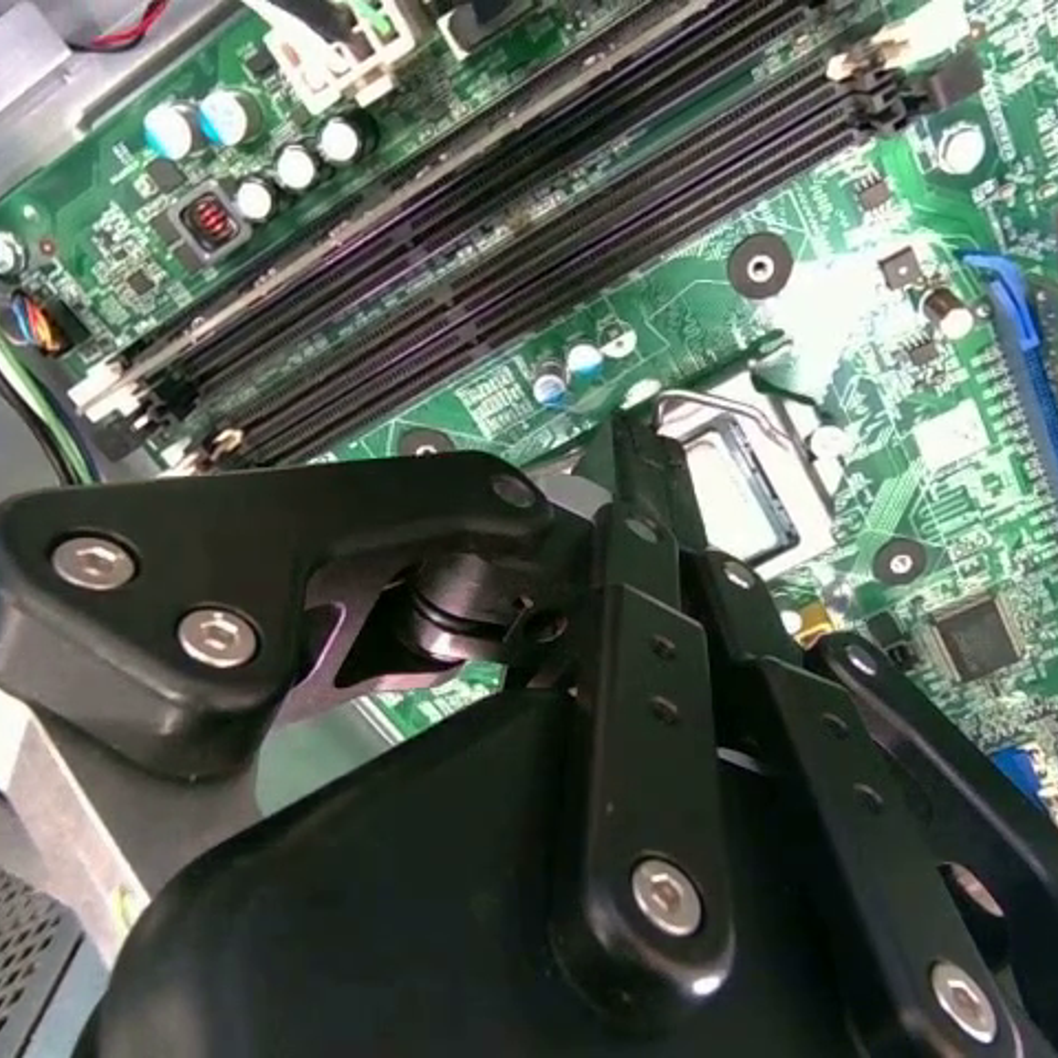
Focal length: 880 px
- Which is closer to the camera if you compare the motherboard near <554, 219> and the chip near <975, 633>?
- The motherboard
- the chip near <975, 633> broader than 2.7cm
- Nope
